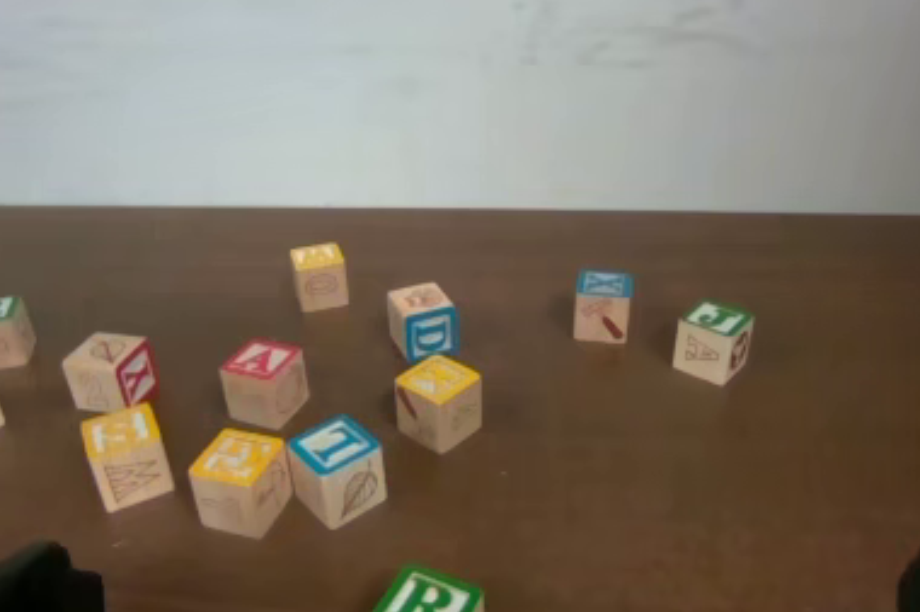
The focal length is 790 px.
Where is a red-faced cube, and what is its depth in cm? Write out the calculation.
Position in the image: (262, 371)
Opposite edges: (223, 384), (306, 384)
Span in the image = 306 - 223 = 83 px
Physical span ≈ 4.1 cm
Distance = focal length × physical span / span in the image = 790 × 4.1 / 83 = 39.0 cm
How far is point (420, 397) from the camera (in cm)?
36.6
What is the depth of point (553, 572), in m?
0.311
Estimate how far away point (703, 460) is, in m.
0.367
